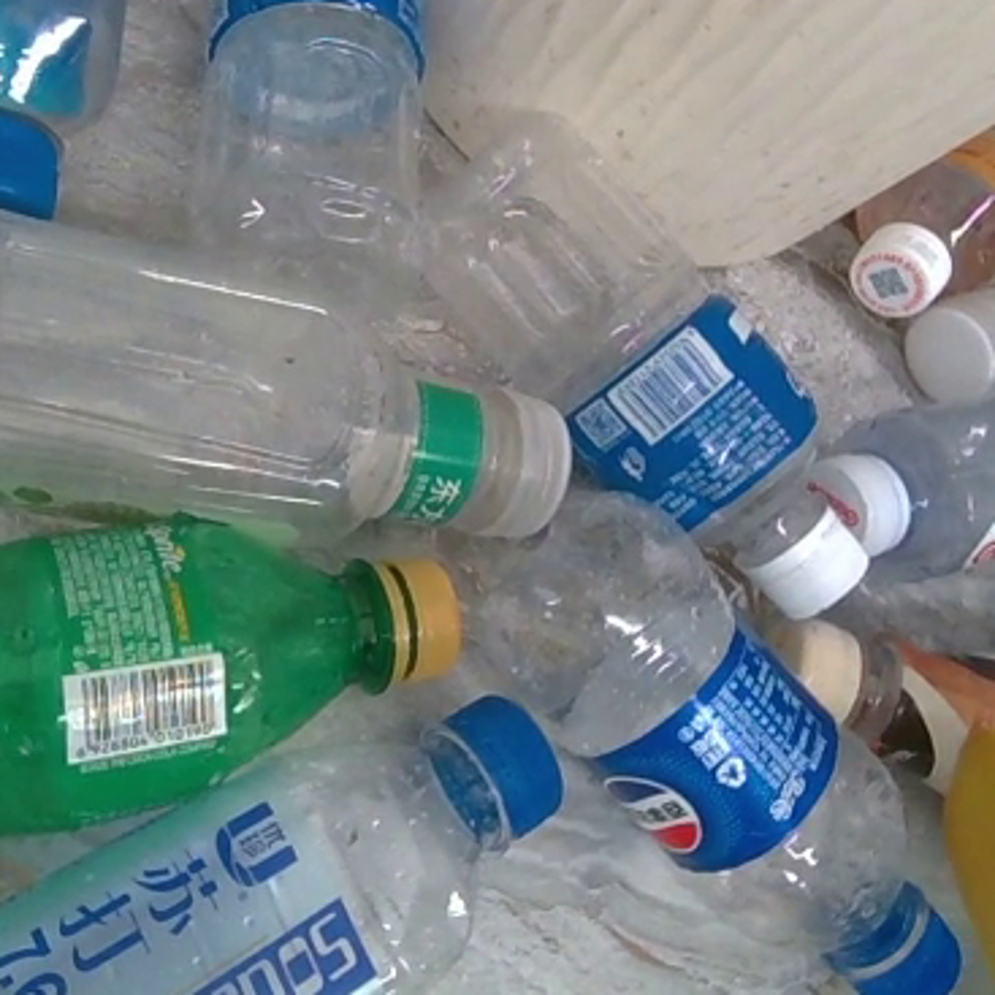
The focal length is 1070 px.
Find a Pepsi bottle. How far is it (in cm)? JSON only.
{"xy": [708, 719], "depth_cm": 25.2}
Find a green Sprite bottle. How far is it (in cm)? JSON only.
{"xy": [31, 679], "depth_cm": 20.1}
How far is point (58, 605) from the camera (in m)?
0.209
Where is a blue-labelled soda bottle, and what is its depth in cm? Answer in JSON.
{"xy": [193, 936], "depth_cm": 19.4}
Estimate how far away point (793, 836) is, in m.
0.253
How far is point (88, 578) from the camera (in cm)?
21.4
